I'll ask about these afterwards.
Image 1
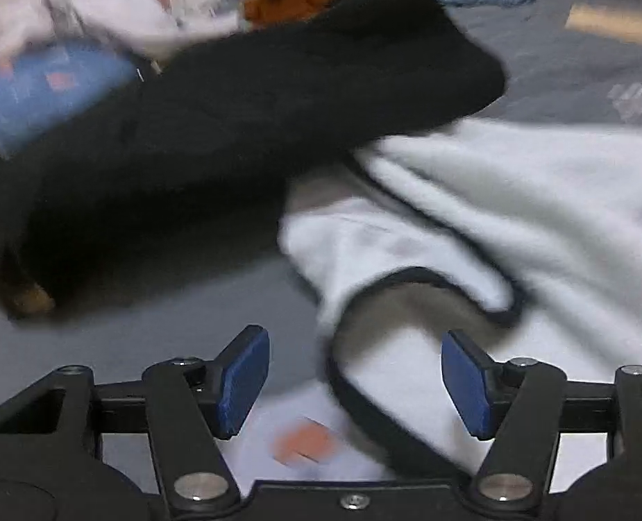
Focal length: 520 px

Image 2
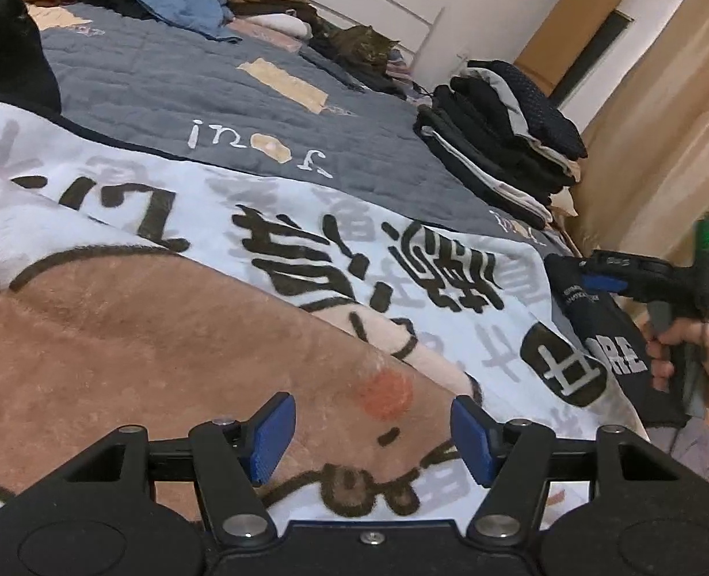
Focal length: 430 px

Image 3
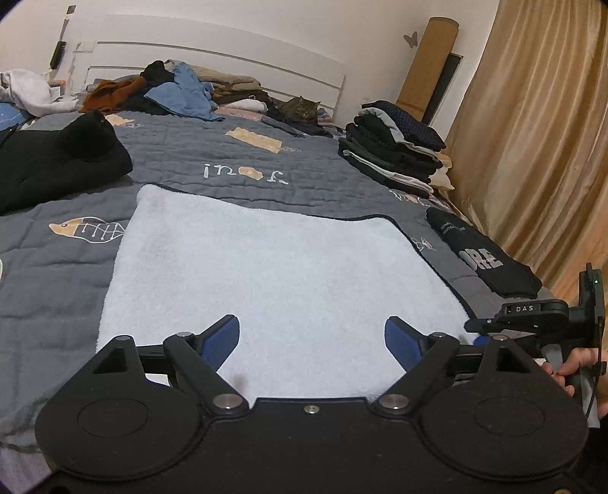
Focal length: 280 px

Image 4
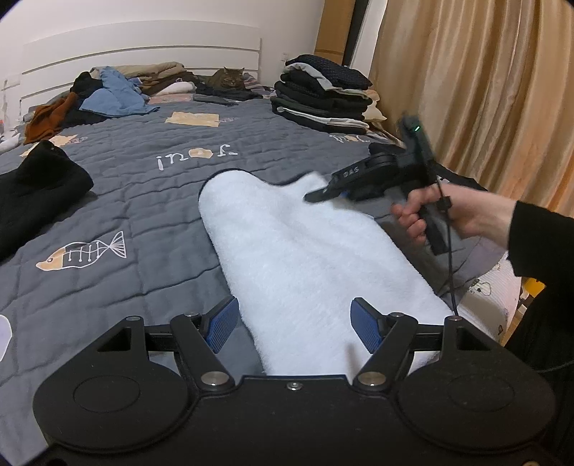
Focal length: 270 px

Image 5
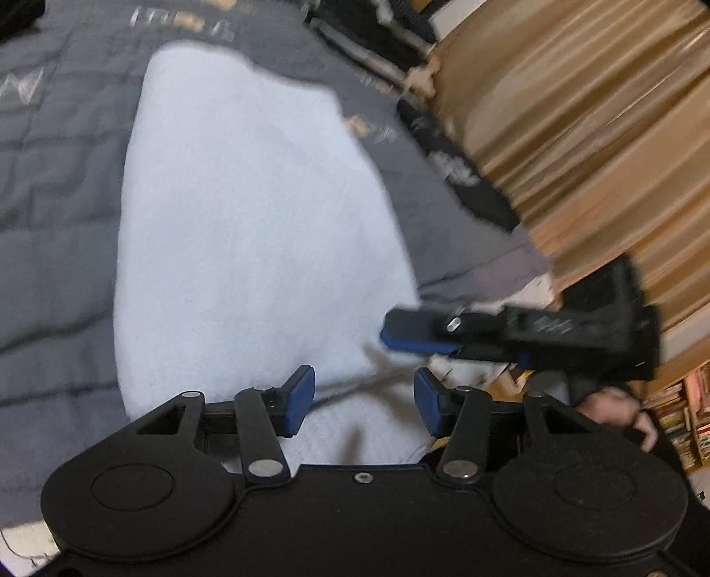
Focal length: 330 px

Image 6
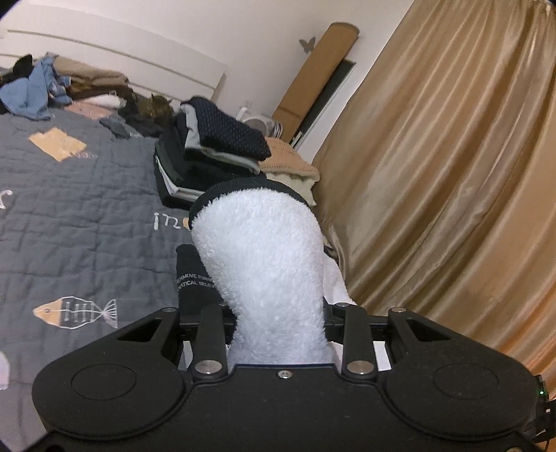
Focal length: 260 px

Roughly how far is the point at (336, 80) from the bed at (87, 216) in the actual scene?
165.1 centimetres

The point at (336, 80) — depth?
152.2 centimetres

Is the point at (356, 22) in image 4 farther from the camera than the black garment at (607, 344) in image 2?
yes

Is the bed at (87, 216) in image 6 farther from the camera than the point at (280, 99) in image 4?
no

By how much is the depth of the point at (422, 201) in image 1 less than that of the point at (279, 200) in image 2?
12.4 centimetres

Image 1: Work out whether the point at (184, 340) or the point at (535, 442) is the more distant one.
the point at (184, 340)

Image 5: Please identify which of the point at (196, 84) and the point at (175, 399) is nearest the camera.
the point at (175, 399)

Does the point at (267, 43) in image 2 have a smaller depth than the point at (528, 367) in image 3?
no

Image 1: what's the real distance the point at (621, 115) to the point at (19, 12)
102.2 centimetres

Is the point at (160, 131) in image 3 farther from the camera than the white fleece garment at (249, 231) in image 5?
yes

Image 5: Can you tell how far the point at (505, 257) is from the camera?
61.1 centimetres

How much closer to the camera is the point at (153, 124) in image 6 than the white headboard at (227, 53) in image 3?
31.5 centimetres

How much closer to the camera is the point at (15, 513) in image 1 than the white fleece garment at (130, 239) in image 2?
16.3 centimetres

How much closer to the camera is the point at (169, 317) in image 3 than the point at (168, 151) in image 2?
19.4 centimetres

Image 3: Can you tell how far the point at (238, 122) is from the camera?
106.1 centimetres

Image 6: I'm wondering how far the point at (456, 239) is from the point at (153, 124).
138.7 centimetres

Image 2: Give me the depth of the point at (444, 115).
96.1 centimetres

